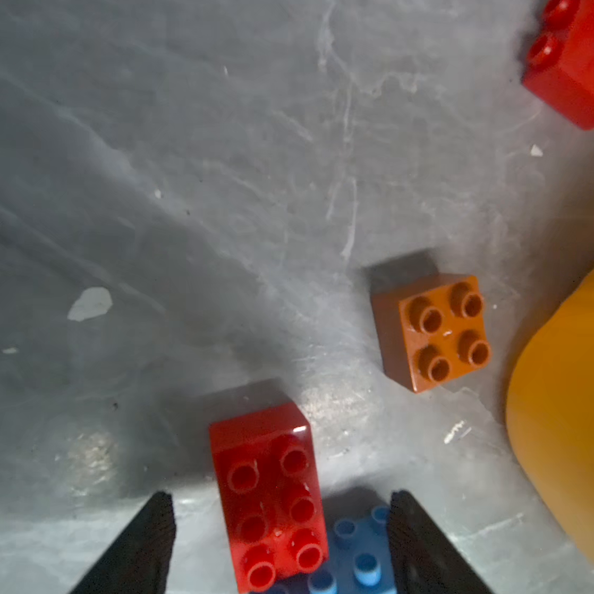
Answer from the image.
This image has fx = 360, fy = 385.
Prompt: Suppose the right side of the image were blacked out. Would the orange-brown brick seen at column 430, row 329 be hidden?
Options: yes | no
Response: yes

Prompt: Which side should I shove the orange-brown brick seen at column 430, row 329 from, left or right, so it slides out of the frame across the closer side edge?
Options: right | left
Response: left

